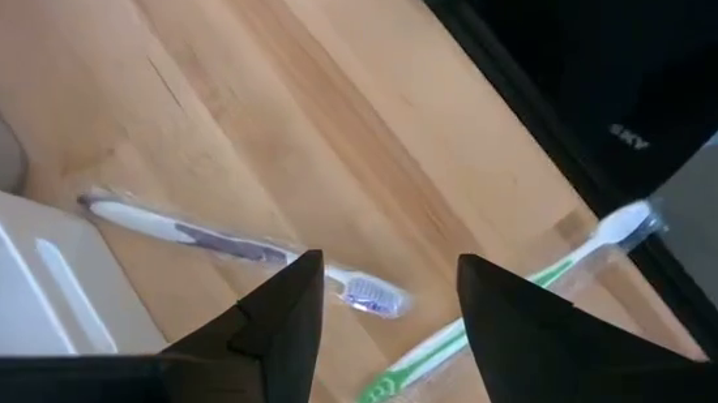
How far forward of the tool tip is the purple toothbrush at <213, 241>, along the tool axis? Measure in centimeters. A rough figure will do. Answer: 11
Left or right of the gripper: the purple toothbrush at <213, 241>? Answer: left
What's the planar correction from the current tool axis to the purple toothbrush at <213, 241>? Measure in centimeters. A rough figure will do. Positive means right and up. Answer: [-9, -5]
